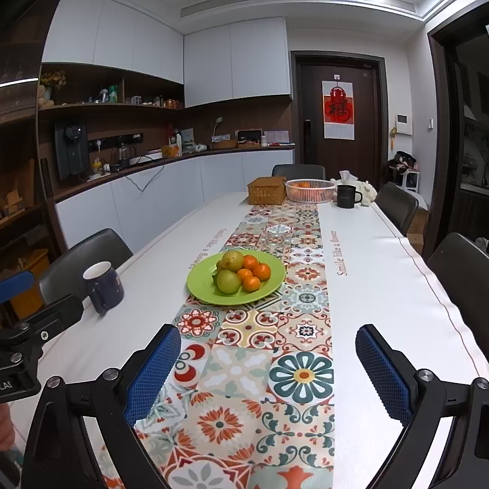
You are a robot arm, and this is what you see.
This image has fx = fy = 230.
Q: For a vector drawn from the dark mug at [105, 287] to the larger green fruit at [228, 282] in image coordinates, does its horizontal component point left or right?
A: Right.
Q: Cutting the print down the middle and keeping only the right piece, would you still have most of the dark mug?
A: No.
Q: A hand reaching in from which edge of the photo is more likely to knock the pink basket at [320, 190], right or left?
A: Right.
